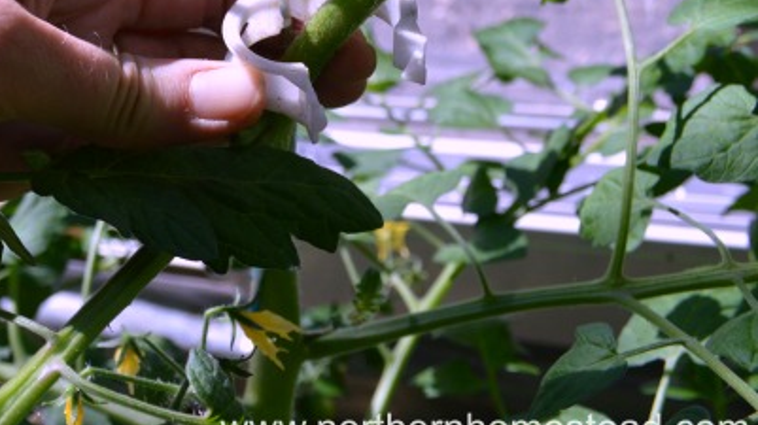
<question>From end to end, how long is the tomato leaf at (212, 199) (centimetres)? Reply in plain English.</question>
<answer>The longest visible dimension of the tomato leaf at (212, 199) is 7.2 centimetres.</answer>
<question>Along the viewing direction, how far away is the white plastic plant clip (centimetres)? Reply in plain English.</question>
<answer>The scene depth at the white plastic plant clip is 49.3 centimetres.</answer>
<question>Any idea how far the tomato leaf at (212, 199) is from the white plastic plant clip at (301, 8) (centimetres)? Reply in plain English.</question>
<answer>The real-world distance between the tomato leaf at (212, 199) and the white plastic plant clip at (301, 8) is approximately 5.4 centimetres.</answer>
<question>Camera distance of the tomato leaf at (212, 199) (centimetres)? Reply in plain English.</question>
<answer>From where the picture was taken, the tomato leaf at (212, 199) is about 46.0 centimetres away.</answer>
